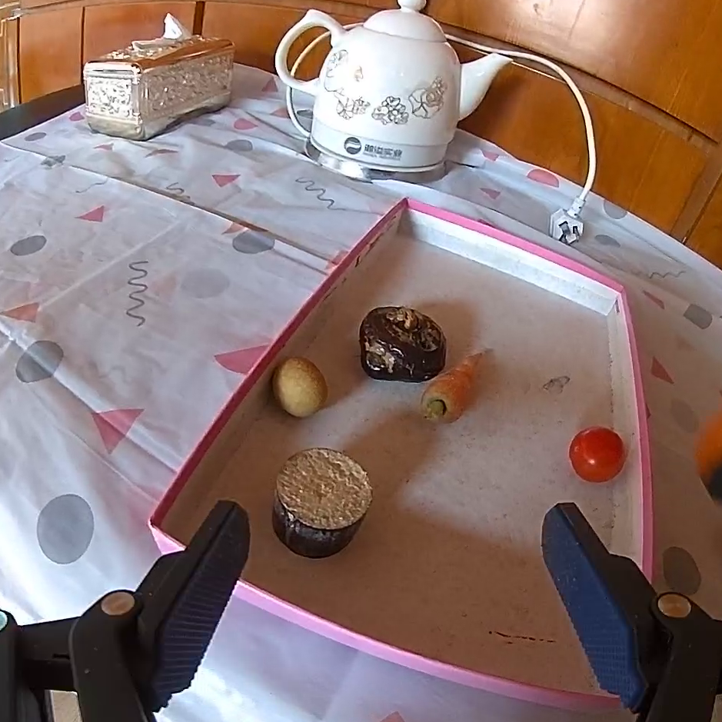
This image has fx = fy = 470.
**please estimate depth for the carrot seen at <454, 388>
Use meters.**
0.224 meters.

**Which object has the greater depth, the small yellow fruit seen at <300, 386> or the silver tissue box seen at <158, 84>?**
The silver tissue box.

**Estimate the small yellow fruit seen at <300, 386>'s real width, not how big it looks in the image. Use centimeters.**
2.4 centimeters.

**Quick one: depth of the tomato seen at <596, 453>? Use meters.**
0.214 meters.

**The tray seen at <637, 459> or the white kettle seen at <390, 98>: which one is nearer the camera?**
The tray.

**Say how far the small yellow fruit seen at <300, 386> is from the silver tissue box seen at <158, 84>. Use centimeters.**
43.8 centimeters.

